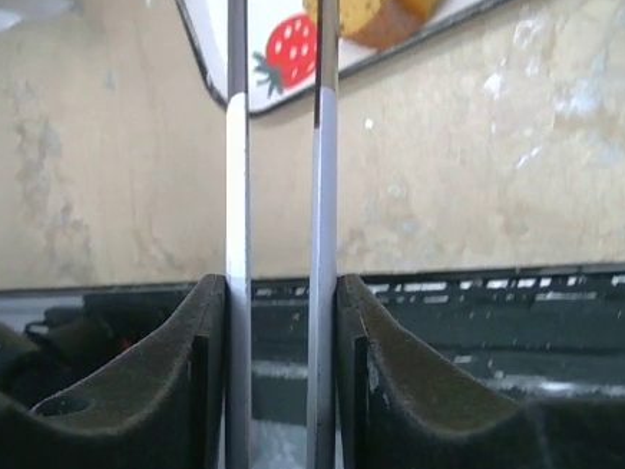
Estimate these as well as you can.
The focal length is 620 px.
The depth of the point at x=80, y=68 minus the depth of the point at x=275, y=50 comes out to 12.5 centimetres.
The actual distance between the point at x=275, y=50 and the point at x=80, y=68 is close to 22.0 centimetres.
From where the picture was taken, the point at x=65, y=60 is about 54.4 centimetres away.
